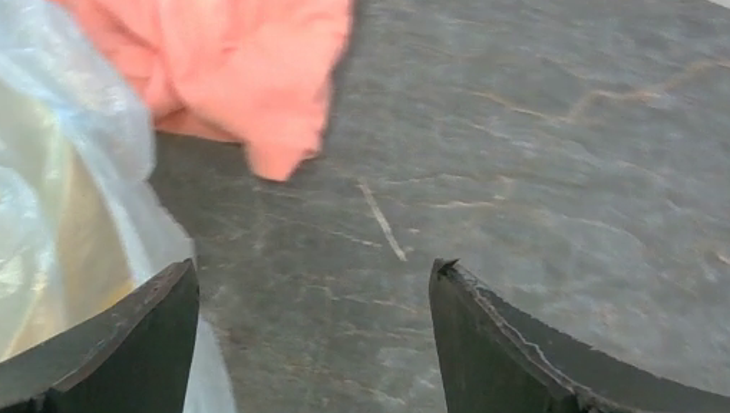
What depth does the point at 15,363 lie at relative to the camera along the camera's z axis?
0.276ft

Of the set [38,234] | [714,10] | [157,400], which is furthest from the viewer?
[714,10]

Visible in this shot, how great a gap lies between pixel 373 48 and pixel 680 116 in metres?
0.246

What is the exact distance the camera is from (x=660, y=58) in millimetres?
521

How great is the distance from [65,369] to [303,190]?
14.58 inches

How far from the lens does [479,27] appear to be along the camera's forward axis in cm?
51.5

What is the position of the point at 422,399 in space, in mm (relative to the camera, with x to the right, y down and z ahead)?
(36, 125, 404)

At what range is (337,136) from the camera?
467 millimetres

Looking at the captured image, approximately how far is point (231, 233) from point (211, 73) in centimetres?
11.7

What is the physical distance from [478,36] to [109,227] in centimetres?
39.6

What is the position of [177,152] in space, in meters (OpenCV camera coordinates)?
(-0.140, -0.040, 0.450)

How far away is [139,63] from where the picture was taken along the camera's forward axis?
459mm

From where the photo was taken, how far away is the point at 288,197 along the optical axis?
44.6cm

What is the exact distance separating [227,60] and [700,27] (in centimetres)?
39.3

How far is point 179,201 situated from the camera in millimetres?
437

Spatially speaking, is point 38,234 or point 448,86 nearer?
point 38,234

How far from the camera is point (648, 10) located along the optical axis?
53.8cm

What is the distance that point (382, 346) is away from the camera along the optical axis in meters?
0.414

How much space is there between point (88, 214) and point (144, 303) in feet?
0.273

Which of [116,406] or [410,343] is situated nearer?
[116,406]

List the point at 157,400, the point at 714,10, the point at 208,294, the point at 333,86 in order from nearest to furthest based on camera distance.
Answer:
the point at 157,400 < the point at 208,294 < the point at 333,86 < the point at 714,10

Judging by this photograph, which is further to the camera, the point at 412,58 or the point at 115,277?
the point at 412,58

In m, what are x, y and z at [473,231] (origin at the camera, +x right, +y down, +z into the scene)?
(0.077, 0.018, 0.450)
